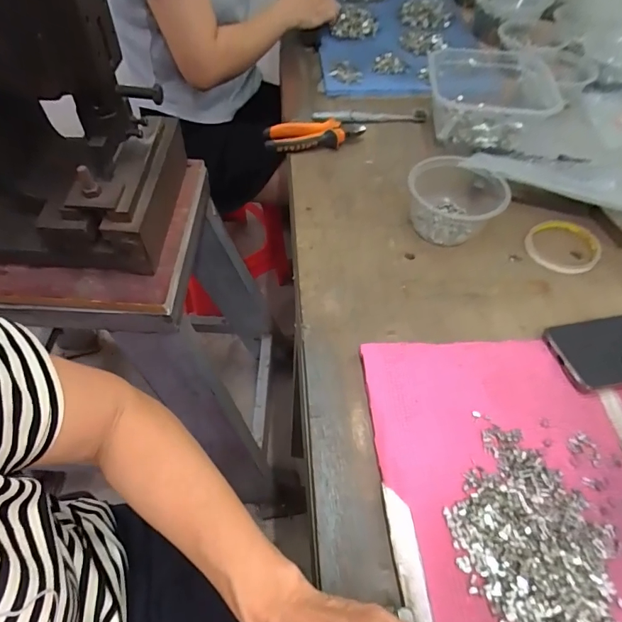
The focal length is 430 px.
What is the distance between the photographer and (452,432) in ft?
1.29

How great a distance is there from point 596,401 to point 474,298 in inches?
6.04

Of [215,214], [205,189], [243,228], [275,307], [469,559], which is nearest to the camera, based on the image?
[469,559]

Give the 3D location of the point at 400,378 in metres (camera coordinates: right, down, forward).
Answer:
(0.087, 0.067, 0.424)

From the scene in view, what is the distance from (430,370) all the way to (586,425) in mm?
143

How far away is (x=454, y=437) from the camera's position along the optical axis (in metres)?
0.39

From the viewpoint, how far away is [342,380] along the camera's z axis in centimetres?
42.9

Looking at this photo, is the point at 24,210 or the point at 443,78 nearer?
the point at 24,210

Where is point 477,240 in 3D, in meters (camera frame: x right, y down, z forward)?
(0.206, -0.086, 0.553)

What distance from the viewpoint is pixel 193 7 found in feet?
2.27

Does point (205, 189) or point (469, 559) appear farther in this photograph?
point (205, 189)

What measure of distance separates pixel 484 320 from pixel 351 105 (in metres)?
0.46

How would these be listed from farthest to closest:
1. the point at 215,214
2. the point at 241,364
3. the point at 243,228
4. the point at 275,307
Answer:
the point at 243,228 → the point at 275,307 → the point at 241,364 → the point at 215,214

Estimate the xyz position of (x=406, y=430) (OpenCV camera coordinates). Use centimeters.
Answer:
(8.6, 11.0, 39.3)

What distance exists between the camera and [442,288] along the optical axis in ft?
1.67

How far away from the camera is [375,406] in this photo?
405 millimetres

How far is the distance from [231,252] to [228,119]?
0.932 feet

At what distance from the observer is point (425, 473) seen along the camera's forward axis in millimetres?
369

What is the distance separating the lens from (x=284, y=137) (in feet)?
2.15

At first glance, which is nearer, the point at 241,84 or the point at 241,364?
the point at 241,84

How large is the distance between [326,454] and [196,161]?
0.51 meters

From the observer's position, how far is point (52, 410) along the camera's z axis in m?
0.27

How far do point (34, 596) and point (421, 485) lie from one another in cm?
28.5
